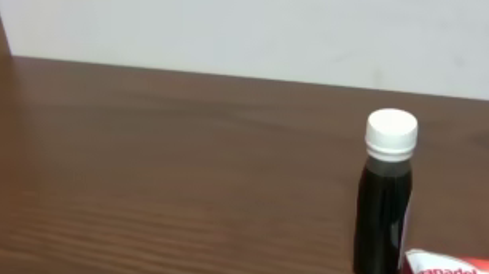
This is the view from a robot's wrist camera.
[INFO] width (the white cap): 28mm
